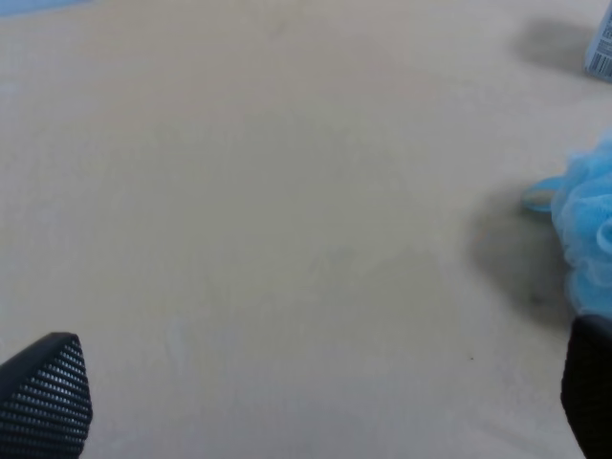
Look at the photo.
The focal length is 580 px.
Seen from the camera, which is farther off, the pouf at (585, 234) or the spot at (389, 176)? the spot at (389, 176)
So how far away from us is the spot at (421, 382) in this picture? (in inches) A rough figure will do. 14 inches
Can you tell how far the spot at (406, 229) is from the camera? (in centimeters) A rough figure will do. 43 centimeters
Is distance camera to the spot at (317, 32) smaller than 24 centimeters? no
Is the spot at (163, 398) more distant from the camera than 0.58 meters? no
